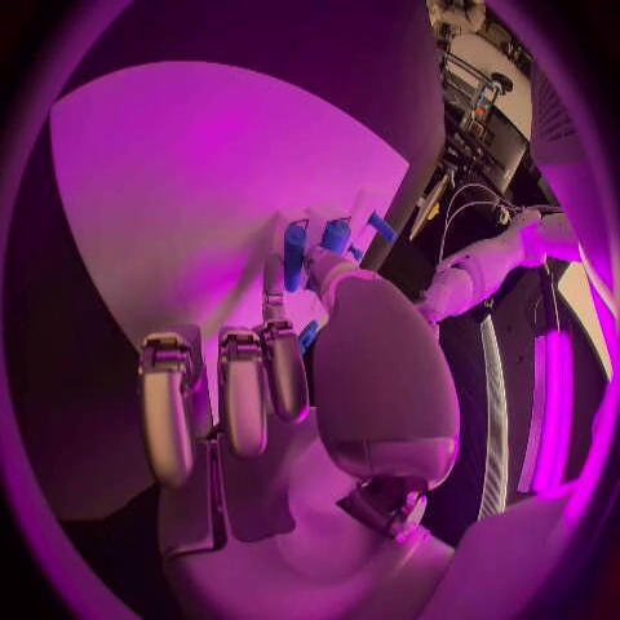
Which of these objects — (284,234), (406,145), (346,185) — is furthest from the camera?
(406,145)

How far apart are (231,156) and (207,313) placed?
0.286 ft

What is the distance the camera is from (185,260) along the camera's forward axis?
80 millimetres

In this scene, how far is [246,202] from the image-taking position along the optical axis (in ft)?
0.295

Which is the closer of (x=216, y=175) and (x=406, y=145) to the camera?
(x=216, y=175)

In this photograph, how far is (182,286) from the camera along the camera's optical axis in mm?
87

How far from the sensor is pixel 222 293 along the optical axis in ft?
0.390

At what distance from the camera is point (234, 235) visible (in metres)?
0.098

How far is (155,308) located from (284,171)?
102mm

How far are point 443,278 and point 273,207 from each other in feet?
1.326

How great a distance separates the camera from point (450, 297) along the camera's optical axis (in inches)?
12.27

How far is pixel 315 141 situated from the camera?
0.096 m

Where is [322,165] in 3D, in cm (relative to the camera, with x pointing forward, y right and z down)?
(11.4, 1.2, -8.6)

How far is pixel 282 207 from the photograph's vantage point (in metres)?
0.114

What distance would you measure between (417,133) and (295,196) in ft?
0.861

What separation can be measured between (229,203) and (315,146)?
66mm

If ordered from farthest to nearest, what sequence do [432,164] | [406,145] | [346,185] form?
[432,164]
[406,145]
[346,185]

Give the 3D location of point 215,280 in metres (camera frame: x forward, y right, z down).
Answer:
(0.106, -0.061, -0.015)

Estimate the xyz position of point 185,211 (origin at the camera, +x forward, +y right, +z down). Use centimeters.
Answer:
(6.6, -5.7, -3.7)

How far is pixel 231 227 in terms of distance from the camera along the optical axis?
0.093 metres

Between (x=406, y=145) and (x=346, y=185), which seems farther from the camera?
(x=406, y=145)

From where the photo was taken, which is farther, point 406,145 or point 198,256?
point 406,145

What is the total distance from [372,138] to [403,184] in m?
0.206
